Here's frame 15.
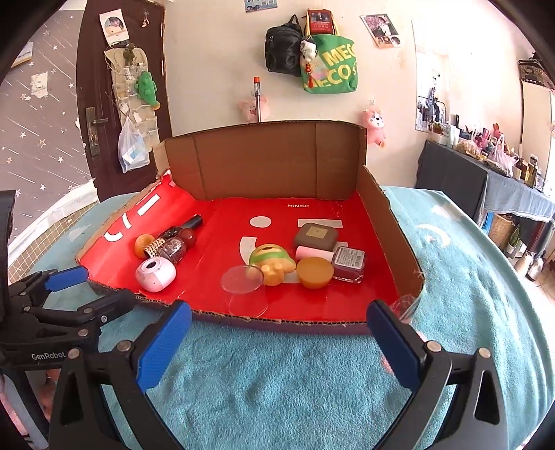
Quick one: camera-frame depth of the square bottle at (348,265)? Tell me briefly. 203 millimeters or so.
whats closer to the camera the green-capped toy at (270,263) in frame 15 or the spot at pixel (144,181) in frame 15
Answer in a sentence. Pretty sure it's the green-capped toy at (270,263) in frame 15.
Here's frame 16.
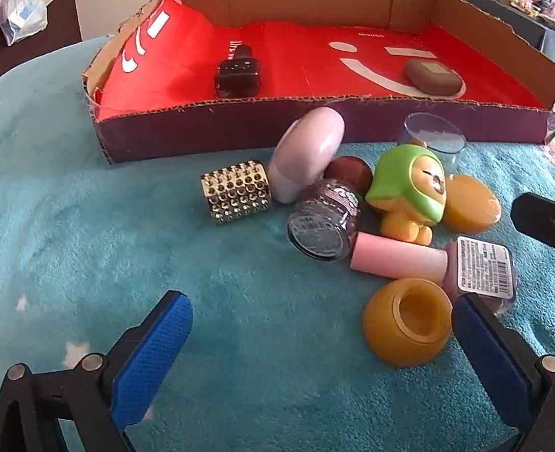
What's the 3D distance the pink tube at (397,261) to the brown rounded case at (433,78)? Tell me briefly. Looks like 193 millimeters.
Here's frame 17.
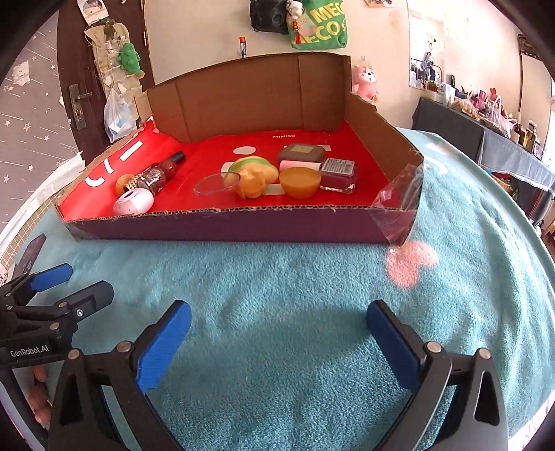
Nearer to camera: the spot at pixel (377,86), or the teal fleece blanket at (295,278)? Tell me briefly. Closer: the teal fleece blanket at (295,278)
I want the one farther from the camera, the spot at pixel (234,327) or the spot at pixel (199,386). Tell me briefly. The spot at pixel (234,327).
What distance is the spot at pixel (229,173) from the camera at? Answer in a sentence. I'd say 165 millimeters.
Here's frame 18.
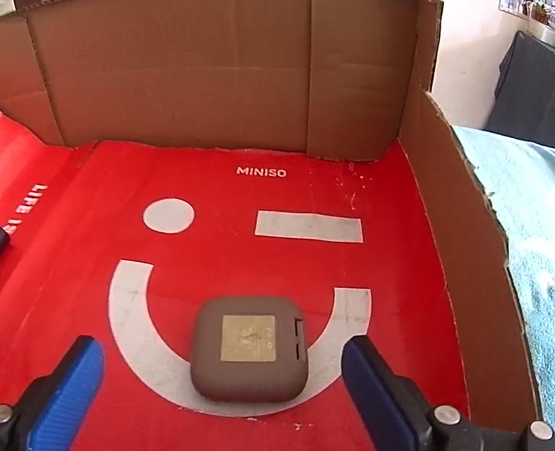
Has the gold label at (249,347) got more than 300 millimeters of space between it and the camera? no
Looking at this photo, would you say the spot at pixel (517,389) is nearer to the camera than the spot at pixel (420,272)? yes
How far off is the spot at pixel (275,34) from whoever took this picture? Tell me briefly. Approximately 215 millimeters.
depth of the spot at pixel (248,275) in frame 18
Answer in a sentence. It's 196 millimeters away.
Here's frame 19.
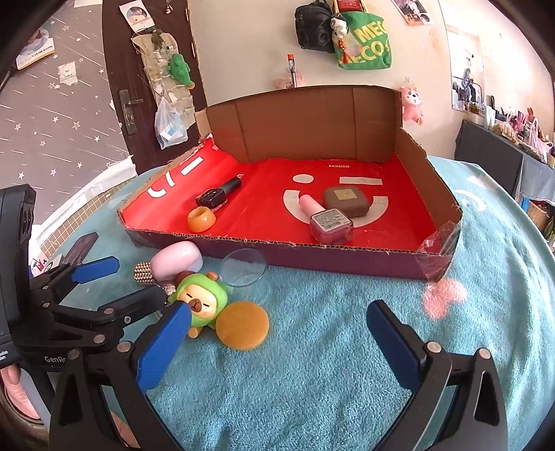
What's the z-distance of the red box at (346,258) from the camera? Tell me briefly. Somewhere near 149 millimeters.
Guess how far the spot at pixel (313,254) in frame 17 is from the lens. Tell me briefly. About 146 millimeters from the camera.
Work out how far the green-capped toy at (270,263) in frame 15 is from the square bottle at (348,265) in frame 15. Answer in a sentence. It comes to 78 millimeters.
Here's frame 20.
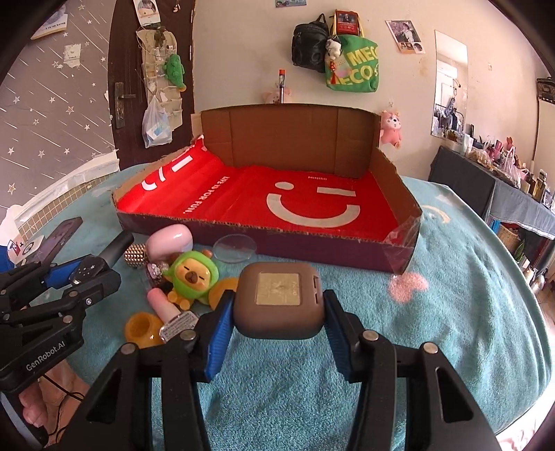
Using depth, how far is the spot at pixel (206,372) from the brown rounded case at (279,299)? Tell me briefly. ~55 millimeters
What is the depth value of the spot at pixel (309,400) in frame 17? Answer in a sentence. The depth is 81 millimeters.
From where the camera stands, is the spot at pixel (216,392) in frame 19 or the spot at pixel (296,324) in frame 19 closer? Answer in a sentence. The spot at pixel (216,392) in frame 19 is closest.
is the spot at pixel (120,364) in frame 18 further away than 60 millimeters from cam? yes
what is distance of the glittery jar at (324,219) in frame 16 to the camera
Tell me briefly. Approximately 127 millimeters.
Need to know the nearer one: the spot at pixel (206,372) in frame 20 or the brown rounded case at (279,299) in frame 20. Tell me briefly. The spot at pixel (206,372) in frame 20.
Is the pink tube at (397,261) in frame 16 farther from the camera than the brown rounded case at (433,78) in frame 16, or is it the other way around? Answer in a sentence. I'd go with the brown rounded case.
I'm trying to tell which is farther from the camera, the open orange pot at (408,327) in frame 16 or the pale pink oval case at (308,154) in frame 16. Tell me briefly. Farther: the pale pink oval case
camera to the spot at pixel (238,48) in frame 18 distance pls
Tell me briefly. 223 millimeters from the camera.
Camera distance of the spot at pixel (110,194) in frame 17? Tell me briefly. Roughly 224 millimeters from the viewpoint.
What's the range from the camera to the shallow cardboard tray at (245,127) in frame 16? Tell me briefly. Close to 171 millimeters.
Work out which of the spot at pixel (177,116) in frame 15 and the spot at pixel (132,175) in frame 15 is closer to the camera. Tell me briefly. Going with the spot at pixel (132,175) in frame 15.
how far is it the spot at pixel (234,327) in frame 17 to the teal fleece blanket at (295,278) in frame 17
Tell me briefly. Roughly 49 millimeters.
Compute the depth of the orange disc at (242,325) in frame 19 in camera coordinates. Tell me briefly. Looks like 135 millimeters.
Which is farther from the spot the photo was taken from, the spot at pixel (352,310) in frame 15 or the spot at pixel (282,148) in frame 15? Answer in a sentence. The spot at pixel (282,148) in frame 15 is deeper.
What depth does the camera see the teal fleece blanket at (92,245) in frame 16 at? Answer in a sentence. The camera is 146 millimeters from the teal fleece blanket at (92,245) in frame 16.
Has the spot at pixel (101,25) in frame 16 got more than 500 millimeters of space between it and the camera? yes
